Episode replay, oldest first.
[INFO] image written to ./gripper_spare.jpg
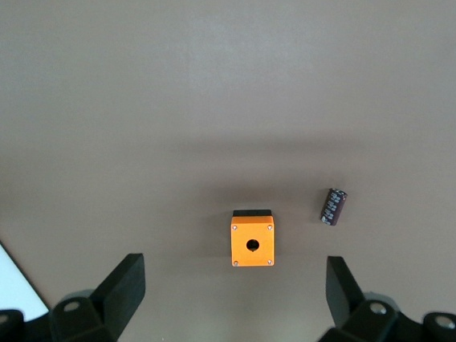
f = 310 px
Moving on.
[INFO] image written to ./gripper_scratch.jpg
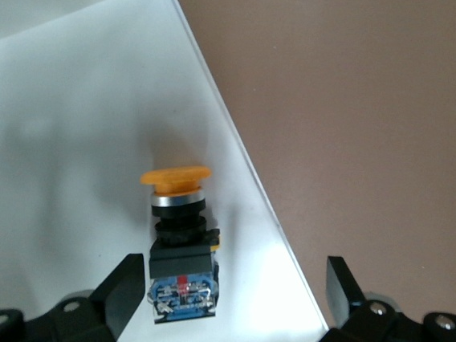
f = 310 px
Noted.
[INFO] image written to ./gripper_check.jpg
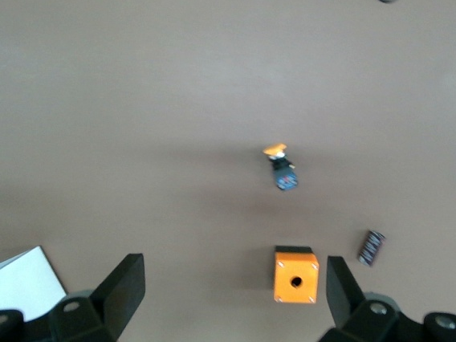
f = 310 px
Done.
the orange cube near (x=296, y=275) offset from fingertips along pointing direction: 0.360 meters.
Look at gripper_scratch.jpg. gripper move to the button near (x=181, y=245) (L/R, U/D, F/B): 0.032 meters to the left / 0.007 meters up / 0.007 meters forward.
